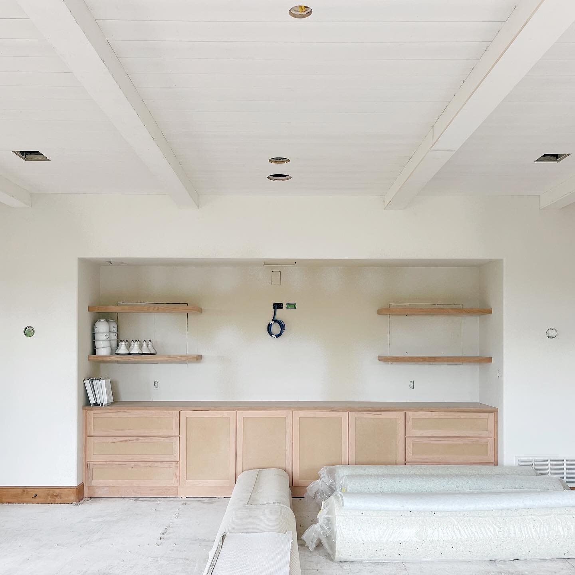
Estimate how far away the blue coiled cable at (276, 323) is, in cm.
587.1
